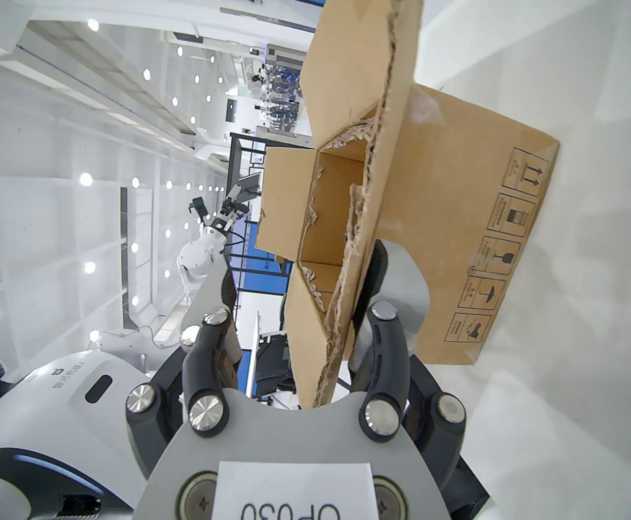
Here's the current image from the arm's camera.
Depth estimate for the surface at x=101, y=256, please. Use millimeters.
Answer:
4172 millimeters
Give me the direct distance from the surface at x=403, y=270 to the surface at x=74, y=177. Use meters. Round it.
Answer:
5.00 meters
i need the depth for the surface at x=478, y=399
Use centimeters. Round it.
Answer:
23 centimeters
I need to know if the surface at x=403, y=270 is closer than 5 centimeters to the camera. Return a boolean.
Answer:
false
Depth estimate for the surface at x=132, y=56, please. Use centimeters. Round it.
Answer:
360 centimeters
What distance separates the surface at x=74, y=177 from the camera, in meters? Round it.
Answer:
3.43 meters
